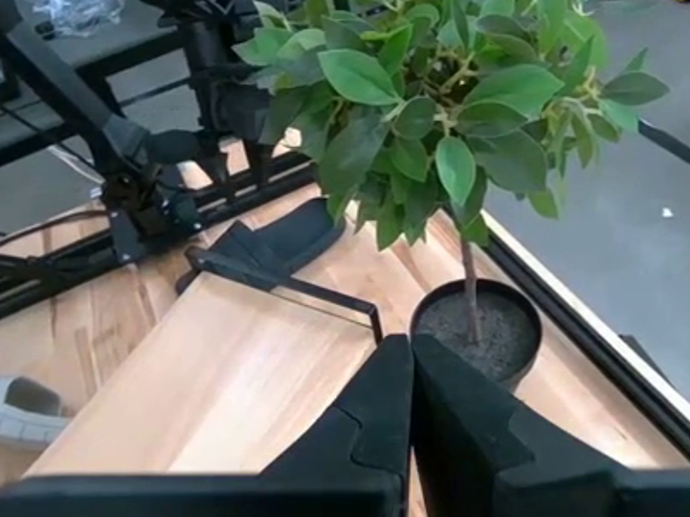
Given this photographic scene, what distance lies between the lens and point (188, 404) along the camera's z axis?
1.491ft

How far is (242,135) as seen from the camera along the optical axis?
0.629 meters

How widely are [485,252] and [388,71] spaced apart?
47.7 centimetres

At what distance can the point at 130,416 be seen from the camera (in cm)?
45.5

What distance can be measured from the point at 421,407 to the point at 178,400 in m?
0.412

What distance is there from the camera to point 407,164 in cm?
28.1

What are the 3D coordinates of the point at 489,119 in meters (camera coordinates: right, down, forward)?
(0.066, -0.064, 0.255)

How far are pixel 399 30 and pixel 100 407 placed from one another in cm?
38.1

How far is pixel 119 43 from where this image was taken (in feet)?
3.331

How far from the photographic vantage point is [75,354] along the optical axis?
701 millimetres

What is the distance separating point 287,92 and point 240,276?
263mm

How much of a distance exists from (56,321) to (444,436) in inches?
30.63

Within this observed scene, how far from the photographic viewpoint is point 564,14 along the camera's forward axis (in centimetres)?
28.4

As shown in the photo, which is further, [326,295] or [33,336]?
[33,336]

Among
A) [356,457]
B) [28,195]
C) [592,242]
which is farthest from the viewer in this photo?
[28,195]

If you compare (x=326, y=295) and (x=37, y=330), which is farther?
(x=37, y=330)

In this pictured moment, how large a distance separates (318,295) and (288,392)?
3.88 inches

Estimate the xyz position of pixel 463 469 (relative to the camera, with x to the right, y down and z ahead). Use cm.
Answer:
(1.5, 2.6, 6.8)

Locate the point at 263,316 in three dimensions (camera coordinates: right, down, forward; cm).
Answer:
(-7.3, 5.2, 50.6)

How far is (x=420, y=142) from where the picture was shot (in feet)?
0.908

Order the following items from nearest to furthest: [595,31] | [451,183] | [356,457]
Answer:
[356,457] → [451,183] → [595,31]

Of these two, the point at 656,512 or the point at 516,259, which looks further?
the point at 516,259

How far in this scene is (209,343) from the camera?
494 millimetres
